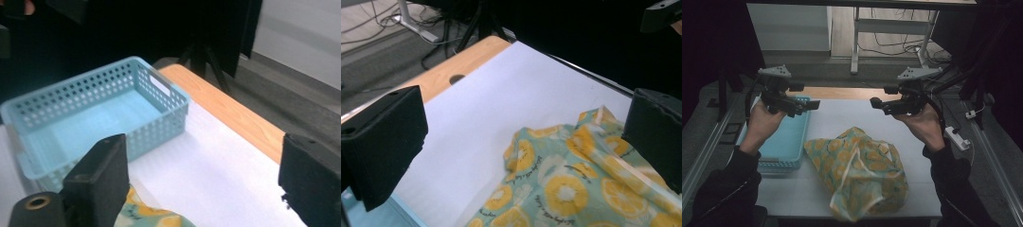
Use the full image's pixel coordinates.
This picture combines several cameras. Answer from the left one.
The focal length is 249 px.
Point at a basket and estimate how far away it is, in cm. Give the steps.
Location: (157, 122)
Edge pixels: (13, 152), (184, 91)
Apparent span = √((184 − 13)² + (152 − 91)²) = 182 px
Actual span ≈ 29.8 cm
Distance = focal length × actual span / apparent span = 249 × 29.8 / 182 = 40.8 cm
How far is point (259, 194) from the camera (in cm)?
40.7
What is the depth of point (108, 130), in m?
0.52
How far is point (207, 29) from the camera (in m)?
1.46
